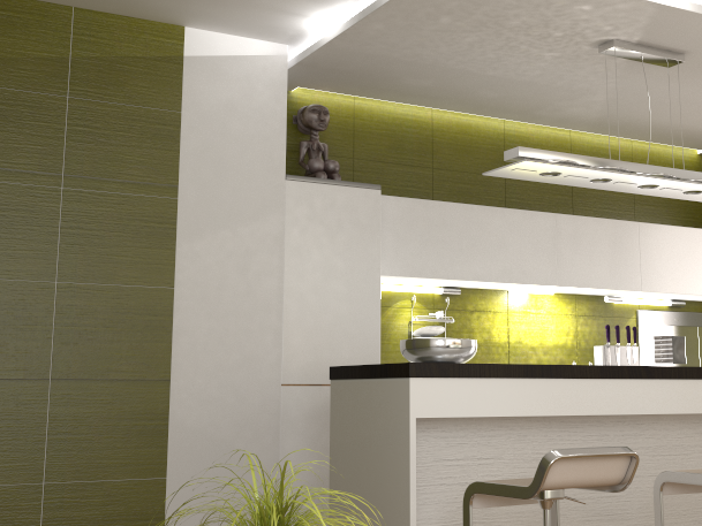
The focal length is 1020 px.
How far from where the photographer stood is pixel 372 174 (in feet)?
19.0

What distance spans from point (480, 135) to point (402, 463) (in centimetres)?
295

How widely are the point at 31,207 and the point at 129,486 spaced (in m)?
1.28

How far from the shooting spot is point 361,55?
500 cm

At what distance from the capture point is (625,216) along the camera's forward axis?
6.62 m

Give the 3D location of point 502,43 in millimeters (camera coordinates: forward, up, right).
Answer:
(4787, 1048, 719)

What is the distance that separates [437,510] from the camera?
3908 millimetres

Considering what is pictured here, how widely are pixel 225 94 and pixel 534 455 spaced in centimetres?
223

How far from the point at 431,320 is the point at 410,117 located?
1194mm

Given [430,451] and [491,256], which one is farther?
[491,256]

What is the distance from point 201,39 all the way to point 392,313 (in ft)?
6.12

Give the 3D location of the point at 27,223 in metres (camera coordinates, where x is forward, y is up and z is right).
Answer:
(4.46, 0.17, -1.39)

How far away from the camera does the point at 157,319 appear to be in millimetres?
4668

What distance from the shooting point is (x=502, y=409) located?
12.6 ft

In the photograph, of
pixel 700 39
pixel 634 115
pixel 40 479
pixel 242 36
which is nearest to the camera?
pixel 40 479

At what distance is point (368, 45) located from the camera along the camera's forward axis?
4.85 m

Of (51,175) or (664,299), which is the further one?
(664,299)

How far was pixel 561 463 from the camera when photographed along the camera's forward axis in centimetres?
317

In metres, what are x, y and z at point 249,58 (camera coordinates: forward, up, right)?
(5.01, 1.01, -0.50)

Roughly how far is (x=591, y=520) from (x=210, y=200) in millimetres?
2222

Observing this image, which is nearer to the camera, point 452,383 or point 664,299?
point 452,383

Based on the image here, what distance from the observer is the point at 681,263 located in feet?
20.9

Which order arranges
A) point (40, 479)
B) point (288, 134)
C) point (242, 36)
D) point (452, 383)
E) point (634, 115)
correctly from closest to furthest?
point (452, 383) → point (40, 479) → point (242, 36) → point (288, 134) → point (634, 115)
